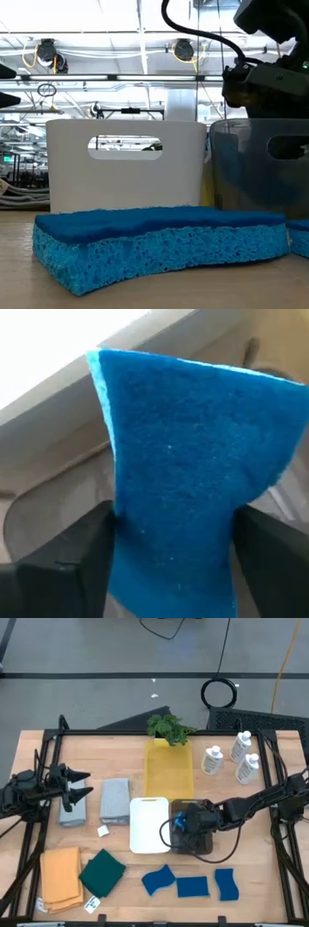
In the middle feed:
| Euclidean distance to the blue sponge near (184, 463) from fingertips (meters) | 0.028 |
